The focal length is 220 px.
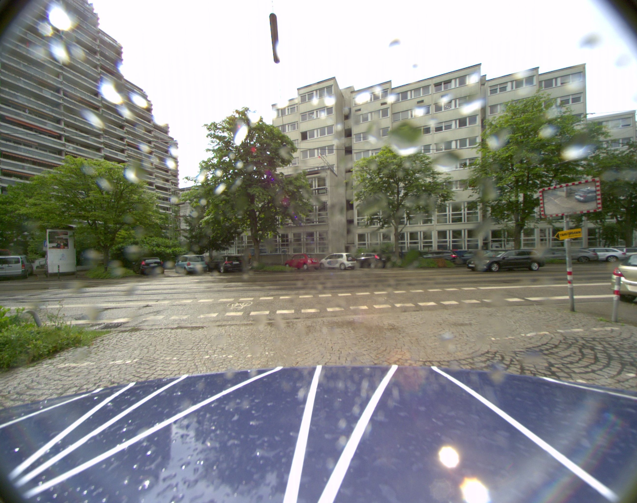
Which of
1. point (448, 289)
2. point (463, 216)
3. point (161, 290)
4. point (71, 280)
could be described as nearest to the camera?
point (448, 289)

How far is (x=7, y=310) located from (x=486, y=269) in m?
23.5

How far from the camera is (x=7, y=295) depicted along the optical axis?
10709 mm

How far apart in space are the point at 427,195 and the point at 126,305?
24.5 metres

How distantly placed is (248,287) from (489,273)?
49.7 ft

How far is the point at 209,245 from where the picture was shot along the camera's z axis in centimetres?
2372

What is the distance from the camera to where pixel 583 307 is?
667 centimetres

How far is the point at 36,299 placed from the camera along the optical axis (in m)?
9.47

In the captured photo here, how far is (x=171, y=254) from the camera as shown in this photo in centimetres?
2419

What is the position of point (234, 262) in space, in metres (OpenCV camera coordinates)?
(-7.02, 0.74, 18.31)

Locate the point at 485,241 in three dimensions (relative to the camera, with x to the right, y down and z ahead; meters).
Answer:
(23.71, -1.81, 31.97)

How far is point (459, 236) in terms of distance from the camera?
32385 mm

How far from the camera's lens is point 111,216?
1802 cm

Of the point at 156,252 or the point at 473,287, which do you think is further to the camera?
the point at 156,252

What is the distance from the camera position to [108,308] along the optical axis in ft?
25.5

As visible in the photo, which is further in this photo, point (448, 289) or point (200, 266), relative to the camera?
point (200, 266)

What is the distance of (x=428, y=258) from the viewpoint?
20.3 metres

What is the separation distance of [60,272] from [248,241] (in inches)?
692

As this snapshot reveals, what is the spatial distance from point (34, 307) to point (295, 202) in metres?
16.9

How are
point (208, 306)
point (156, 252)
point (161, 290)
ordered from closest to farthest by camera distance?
point (208, 306), point (161, 290), point (156, 252)

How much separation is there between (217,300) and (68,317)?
4114 mm

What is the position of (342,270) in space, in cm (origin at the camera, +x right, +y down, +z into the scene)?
(200, 137, 1923)
